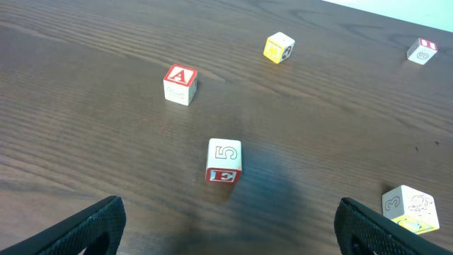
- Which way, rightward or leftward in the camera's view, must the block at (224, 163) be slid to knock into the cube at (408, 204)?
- rightward
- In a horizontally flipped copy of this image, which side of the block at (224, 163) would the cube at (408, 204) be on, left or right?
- left
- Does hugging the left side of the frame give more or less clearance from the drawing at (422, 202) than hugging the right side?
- more
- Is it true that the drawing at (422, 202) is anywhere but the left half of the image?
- yes
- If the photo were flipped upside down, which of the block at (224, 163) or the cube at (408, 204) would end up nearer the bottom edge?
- the block
